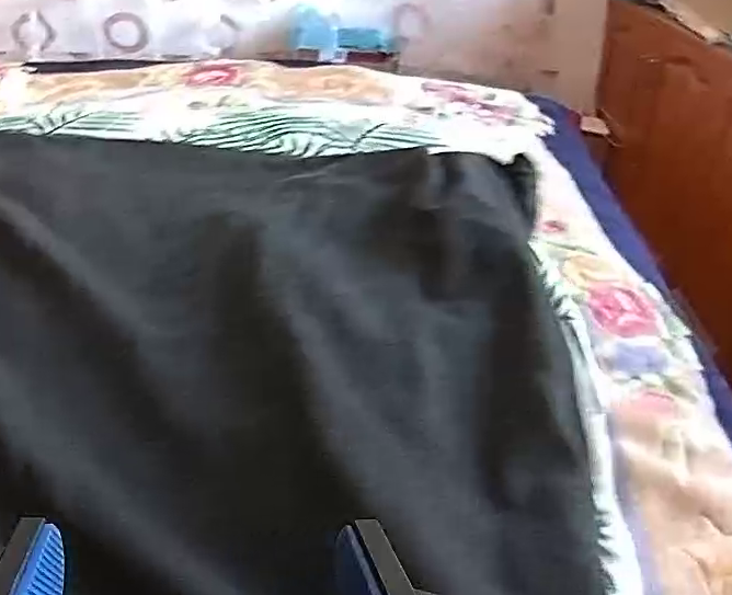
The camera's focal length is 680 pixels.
The estimated depth of pixel <654, 36> from the camera is 1.68 m.
Pixel <197, 30> appears at a camera distance of 1.97 m.
Relative to the camera, pixel <654, 88> sits at a depth of 1.70 m.
The estimated depth of pixel <456, 27> from the camera is 1.97 m.
Measured in 3D, the distance from pixel <654, 88> to pixel <485, 53> is 0.54 m.
